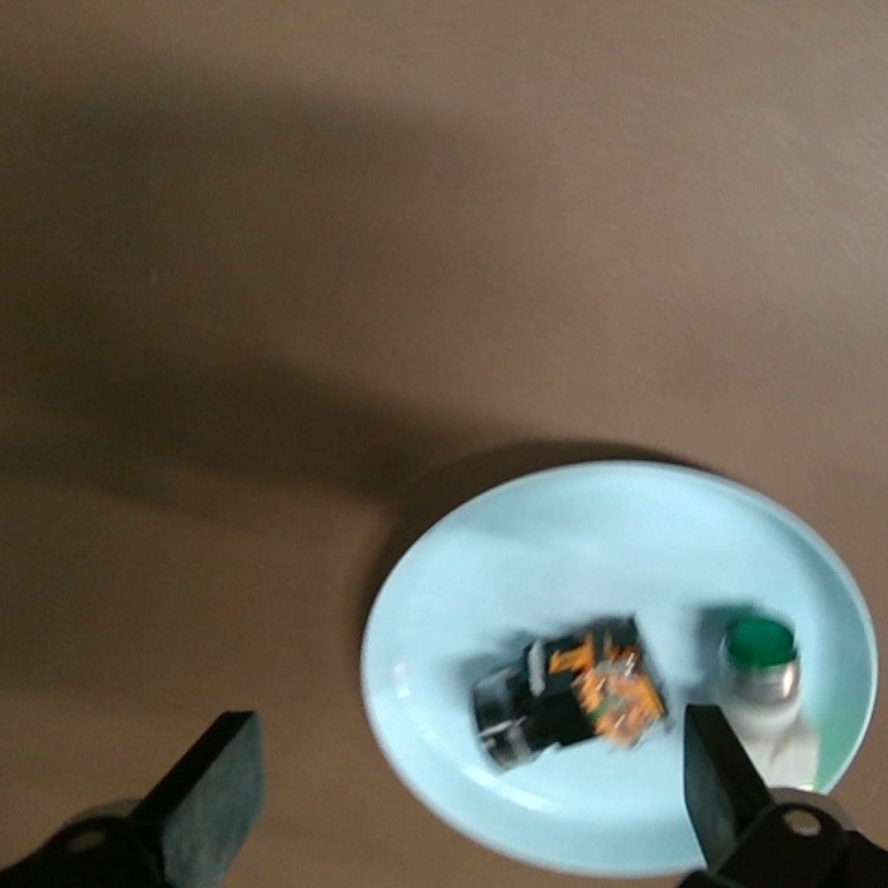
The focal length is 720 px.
1. Gripper needs to go left or right to reach the light blue plate at (674,546)?
Right
2. Measure how far the light blue plate at (674,546) sits above or below the gripper's centerline in the wrist view. Measure in cm. No need to be exact.
2 cm up
